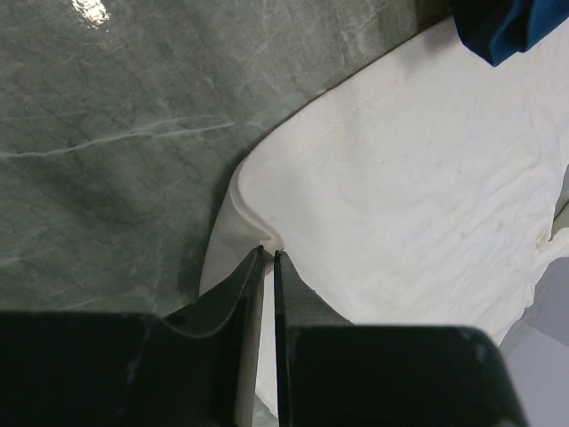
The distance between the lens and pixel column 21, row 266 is 0.13 metres.
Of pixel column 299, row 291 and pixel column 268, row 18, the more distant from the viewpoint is pixel column 268, row 18.
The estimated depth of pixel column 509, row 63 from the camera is 0.27 metres.
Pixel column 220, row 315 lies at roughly 0.08 metres from the camera.
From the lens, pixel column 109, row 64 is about 0.12 metres away.
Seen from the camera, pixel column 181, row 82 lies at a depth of 0.14 metres.
